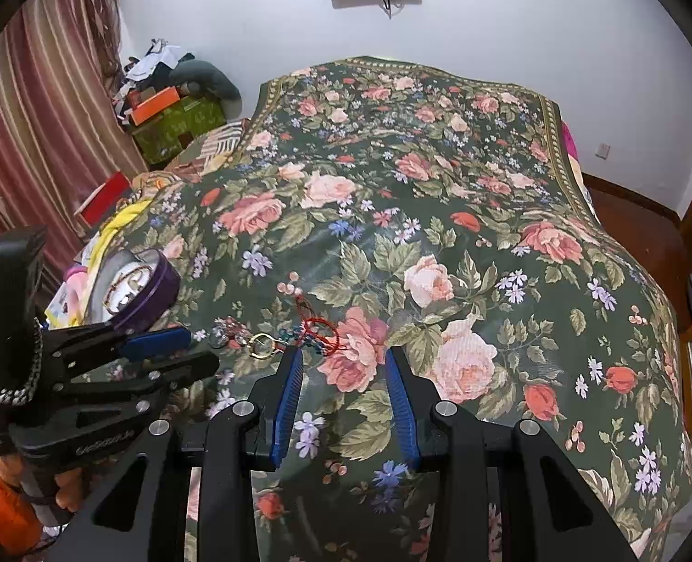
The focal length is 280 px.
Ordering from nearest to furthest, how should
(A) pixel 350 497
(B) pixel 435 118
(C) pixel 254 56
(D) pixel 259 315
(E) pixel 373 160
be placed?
(A) pixel 350 497 → (D) pixel 259 315 → (E) pixel 373 160 → (B) pixel 435 118 → (C) pixel 254 56

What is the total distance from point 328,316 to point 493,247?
0.132m

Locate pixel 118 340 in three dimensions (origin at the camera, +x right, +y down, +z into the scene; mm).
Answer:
(-151, 39, 141)

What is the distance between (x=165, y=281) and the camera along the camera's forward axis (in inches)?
8.44

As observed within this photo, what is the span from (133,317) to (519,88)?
0.872m

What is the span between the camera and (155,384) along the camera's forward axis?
11.6cm

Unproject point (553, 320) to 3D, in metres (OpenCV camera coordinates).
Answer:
(0.114, 0.021, 0.124)

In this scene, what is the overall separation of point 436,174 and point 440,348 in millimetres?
257

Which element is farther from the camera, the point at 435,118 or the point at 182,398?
the point at 435,118

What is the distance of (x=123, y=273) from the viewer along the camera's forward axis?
0.225m

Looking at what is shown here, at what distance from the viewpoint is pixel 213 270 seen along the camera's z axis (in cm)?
22.9

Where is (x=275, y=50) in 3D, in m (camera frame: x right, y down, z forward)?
(-0.368, -1.238, 1.113)

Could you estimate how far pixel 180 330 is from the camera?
177 mm

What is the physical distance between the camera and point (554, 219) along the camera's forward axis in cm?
19.9

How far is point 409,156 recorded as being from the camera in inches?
13.49

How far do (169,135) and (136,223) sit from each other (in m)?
1.333

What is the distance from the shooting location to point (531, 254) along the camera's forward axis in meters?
0.161

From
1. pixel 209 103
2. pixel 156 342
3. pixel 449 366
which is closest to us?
pixel 449 366

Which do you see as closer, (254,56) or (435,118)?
(435,118)

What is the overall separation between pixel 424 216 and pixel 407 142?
0.746ft

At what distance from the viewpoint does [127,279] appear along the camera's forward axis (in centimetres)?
22.0

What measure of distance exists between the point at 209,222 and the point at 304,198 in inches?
3.84

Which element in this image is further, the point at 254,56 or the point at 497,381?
the point at 254,56
